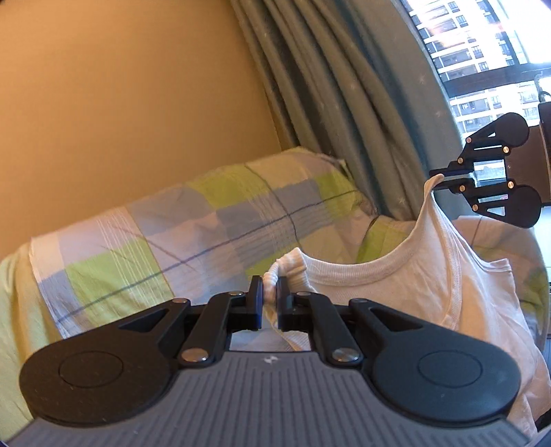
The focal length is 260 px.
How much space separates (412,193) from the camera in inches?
26.69

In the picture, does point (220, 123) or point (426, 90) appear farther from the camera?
point (220, 123)

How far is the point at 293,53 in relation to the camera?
792mm

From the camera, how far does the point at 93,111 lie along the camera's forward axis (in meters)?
0.602

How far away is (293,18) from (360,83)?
353mm

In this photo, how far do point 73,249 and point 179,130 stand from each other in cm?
53.6

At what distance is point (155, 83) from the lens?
0.718 meters

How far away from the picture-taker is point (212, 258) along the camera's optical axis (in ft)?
1.578

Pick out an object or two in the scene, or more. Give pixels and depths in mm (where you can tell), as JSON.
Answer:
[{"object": "plain tan wall", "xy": [121, 96], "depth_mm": 652}, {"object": "window", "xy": [482, 45]}, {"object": "scooped neckline", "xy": [366, 266]}]

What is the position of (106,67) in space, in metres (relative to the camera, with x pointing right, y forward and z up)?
(-0.548, 0.617, 0.510)

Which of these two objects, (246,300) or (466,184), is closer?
(246,300)

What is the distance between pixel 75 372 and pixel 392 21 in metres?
0.880

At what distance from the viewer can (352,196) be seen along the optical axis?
780 mm

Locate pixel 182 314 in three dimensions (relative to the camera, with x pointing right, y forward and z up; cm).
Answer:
(-3.1, 8.3, -3.4)

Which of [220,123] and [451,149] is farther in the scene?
[220,123]

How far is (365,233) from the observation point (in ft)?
2.482

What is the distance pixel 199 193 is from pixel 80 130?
1.524 feet

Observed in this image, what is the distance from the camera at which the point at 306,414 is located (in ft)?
0.133
